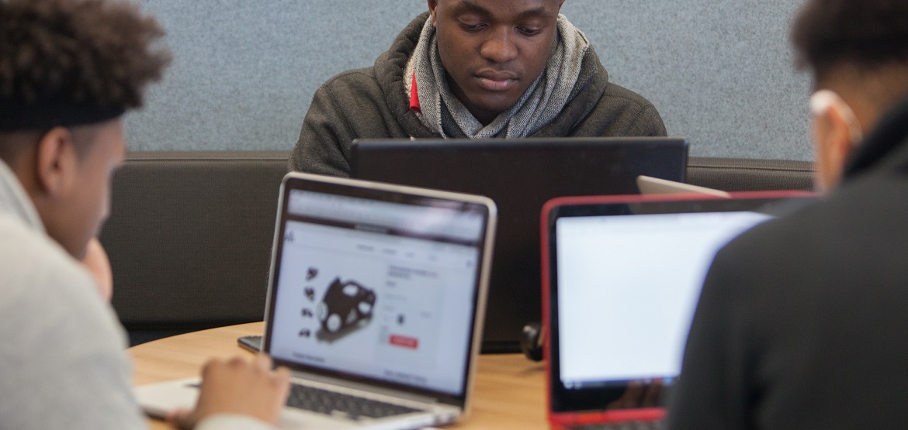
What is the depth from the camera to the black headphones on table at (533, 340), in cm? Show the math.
Edges: (532, 323), (533, 361)
Actual size across the view ≈ 4.0 cm
Size in the image = √((533 - 532)² + (361 - 323)²) = 38 px
Focal length ≈ 1950 px
Depth = focal length × actual size / size in the image = 1950 × 4.0 / 38 = 205.3 cm
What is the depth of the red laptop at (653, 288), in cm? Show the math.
Edges: (550, 200), (810, 200)
Actual size across the view ≈ 24.2 cm
Size in the image = 810 - 550 = 260 px
Depth = focal length × actual size / size in the image = 1950 × 24.2 / 260 = 181.5 cm
